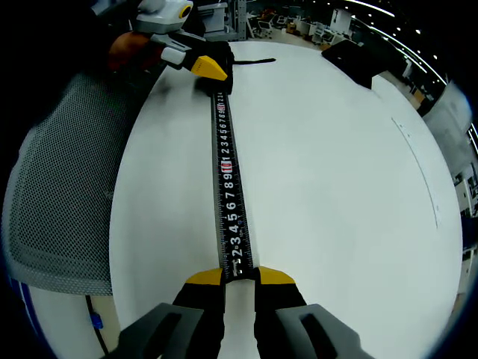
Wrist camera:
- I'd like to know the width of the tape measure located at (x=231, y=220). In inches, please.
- 0.9 inches
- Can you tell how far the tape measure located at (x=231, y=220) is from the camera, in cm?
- 12.6 centimeters
